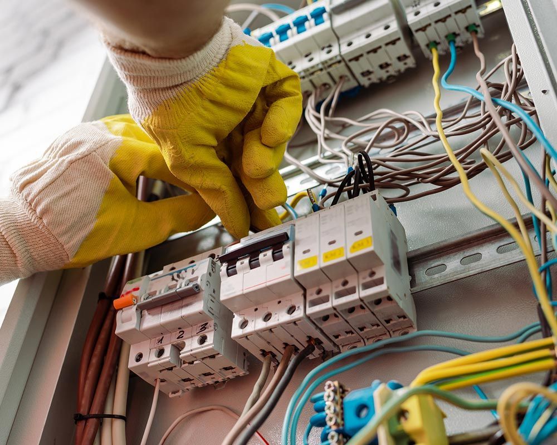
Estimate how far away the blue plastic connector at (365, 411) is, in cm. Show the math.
Edges: (394, 381), (344, 434)
Physical size ≈ 3.6 cm
Size in pixels = √((394 - 344)² + (434 - 381)²) = 73 px
Focal length ≈ 690 px
Distance = focal length · physical size / size in pixels = 690 · 3.6 / 73 = 34.0 cm
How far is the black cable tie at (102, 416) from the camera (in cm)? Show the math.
Edges: (73, 418), (125, 416)
Physical size ≈ 3.7 cm
Size in pixels = √((125 - 73)² + (418 - 416)²) = 52 px
Distance = focal length · physical size / size in pixels = 690 · 3.7 / 52 = 49.1 cm
